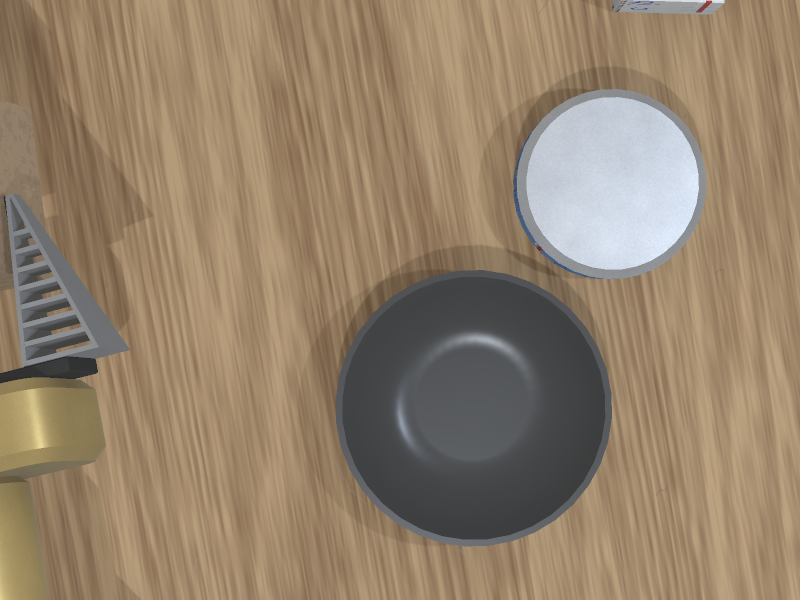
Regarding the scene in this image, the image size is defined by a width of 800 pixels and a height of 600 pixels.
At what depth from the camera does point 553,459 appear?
0.866m

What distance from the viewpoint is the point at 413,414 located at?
873mm

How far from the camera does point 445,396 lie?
873 mm

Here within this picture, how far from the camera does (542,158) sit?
84.1 cm

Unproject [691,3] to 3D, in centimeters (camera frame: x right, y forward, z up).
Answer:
(13.0, 84.3, 13.2)

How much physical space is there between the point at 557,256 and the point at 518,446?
93mm

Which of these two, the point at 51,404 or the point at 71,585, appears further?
the point at 71,585

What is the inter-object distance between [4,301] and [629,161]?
0.295 m

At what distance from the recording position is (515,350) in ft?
2.865

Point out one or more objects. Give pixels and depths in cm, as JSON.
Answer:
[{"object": "bowl", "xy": [473, 408], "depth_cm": 87.3}]

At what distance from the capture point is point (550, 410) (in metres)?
0.872

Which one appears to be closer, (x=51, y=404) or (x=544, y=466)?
(x=51, y=404)

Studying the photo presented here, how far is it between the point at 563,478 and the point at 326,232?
0.516 ft

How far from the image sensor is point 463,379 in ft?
2.865

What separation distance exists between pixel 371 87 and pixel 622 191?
0.128 metres

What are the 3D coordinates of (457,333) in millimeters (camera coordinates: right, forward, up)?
(27, 873, -15)

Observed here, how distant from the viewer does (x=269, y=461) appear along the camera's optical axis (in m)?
0.878
